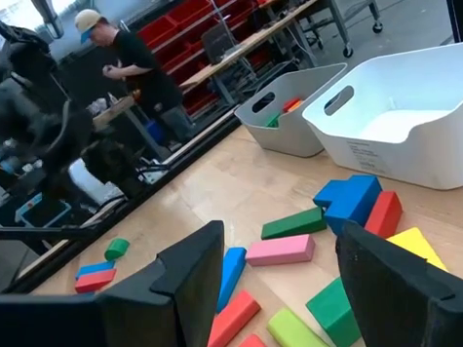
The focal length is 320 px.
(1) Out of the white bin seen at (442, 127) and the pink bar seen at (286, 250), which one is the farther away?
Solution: the pink bar
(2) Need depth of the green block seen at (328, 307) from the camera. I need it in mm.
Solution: approx. 231 millimetres
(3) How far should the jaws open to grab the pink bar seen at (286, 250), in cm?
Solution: approx. 2.5 centimetres
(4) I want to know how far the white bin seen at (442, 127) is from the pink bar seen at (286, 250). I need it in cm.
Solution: approx. 18.0 centimetres
